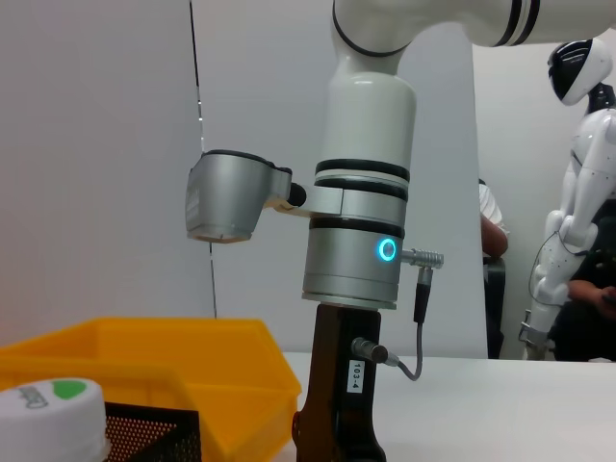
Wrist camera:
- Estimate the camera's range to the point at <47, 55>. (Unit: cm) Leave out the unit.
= 63.1
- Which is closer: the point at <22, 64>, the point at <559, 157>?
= point at <22, 64>
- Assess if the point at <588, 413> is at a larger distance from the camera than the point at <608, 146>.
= No.
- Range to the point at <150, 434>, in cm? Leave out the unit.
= 35.3
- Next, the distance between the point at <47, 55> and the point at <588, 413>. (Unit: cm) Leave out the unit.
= 66.3
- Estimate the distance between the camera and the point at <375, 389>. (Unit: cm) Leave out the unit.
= 68.7
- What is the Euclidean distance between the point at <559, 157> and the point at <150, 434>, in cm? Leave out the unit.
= 239.2
